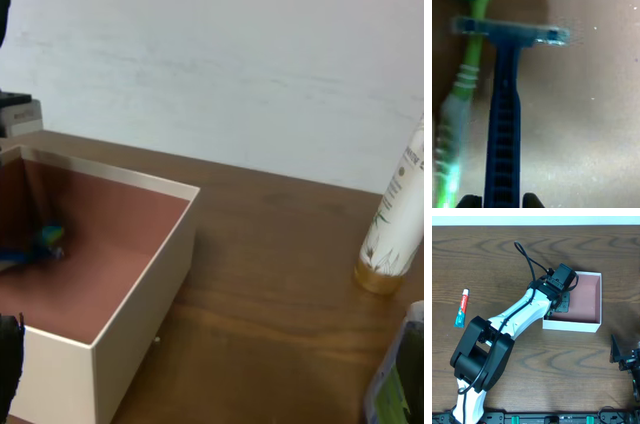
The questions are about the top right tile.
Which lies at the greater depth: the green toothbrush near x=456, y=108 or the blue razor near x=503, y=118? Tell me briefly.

The green toothbrush is further away.

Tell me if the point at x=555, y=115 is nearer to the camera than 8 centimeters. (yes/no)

no

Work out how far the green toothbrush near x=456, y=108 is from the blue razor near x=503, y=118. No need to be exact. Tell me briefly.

Roughly 3 centimeters in a straight line.

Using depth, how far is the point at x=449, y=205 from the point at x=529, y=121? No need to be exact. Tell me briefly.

Best guess: 5 centimeters.

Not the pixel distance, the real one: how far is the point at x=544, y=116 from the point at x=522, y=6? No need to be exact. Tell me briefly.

About 5 centimeters.

